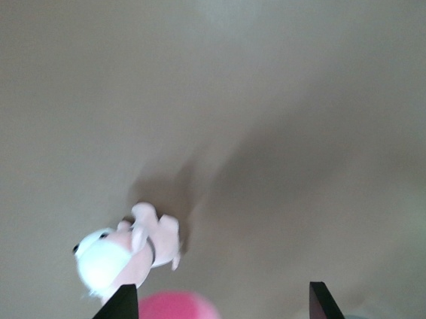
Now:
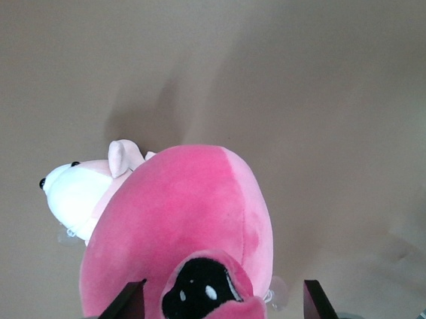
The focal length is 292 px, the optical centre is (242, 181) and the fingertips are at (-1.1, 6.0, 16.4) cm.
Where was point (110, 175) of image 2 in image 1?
[130, 252]
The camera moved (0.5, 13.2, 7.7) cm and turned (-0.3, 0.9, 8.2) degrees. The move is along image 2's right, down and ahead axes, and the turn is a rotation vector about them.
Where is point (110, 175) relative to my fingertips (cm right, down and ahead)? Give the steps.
Same point in image 1: (130, 252)
Lens distortion: small
Without the rotation = (130, 252) rotated by (0.3, -0.9, -8.2) degrees = (136, 266)
Parallax in y = 266 - 175 = 91 px
Pixels from centre = 266 - 181 = 85 px
Depth = (focal length × move down - pixels from centre × move ahead) / parallax = (292 × 13.2 - 85 × 7.7) / 91 = (3854.4 - 654.5) / 91 = 3199.9 / 91 = 35.2 cm
Right of the camera ≈ -16.1 cm
Down from the camera ≈ -0.6 cm
Offset = (right, down, depth) - fingertips = (-16.1, -0.6, 35.2) - (-1.1, 6.0, 16.4) = (-15.0, -6.6, 18.8) cm
Between the fingers? no
